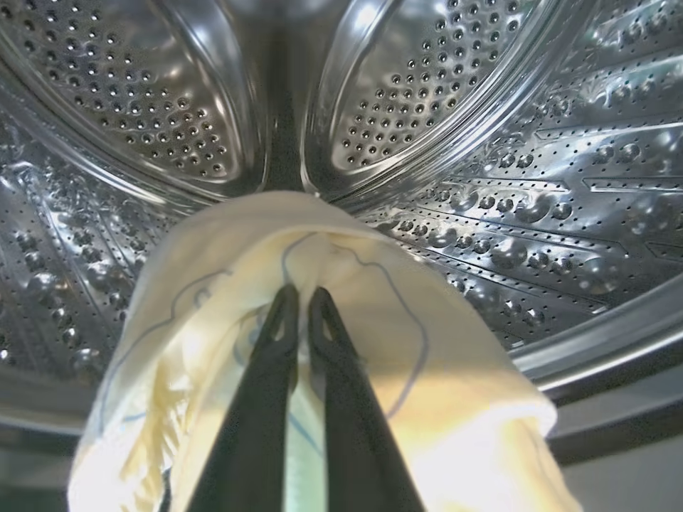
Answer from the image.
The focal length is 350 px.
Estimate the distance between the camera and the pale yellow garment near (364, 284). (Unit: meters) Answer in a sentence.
The pale yellow garment near (364, 284) is at a depth of 0.106 m.
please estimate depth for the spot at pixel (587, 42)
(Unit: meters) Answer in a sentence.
From the lens, the spot at pixel (587, 42) is about 0.241 m away.
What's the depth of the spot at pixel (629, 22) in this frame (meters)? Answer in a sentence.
Seen from the camera, the spot at pixel (629, 22) lies at a depth of 0.220 m.
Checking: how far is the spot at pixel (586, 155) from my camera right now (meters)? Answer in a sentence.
The distance from the camera to the spot at pixel (586, 155) is 0.242 m.
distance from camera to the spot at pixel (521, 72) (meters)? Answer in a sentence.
Measured from the camera, the spot at pixel (521, 72) is 0.272 m away.
